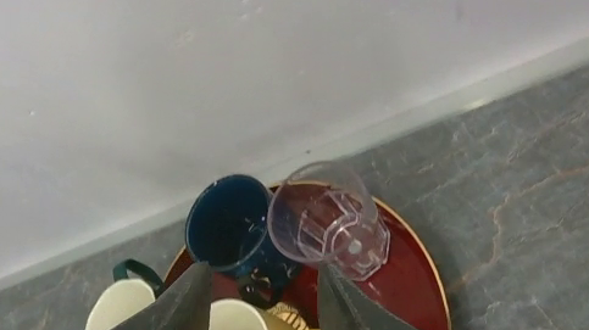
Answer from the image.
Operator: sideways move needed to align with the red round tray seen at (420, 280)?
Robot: Right by 12.6 cm.
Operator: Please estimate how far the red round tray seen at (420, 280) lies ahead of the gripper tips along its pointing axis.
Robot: Around 12.8 cm.
